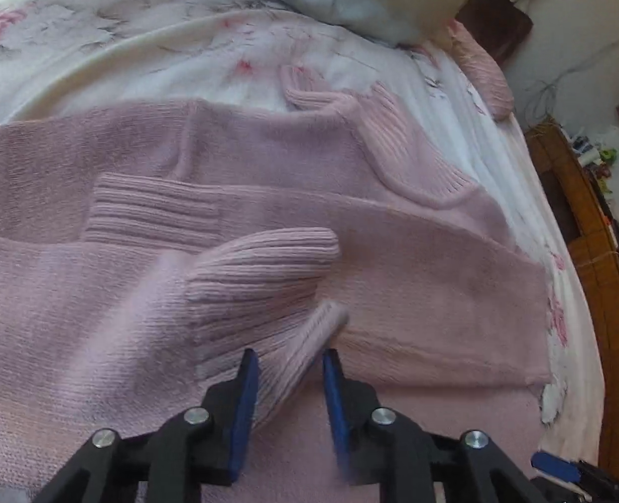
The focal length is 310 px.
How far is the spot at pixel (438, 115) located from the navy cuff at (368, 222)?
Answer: Not in frame
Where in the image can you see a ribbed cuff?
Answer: (154, 211)
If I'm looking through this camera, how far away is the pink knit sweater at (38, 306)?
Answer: 9.1 centimetres
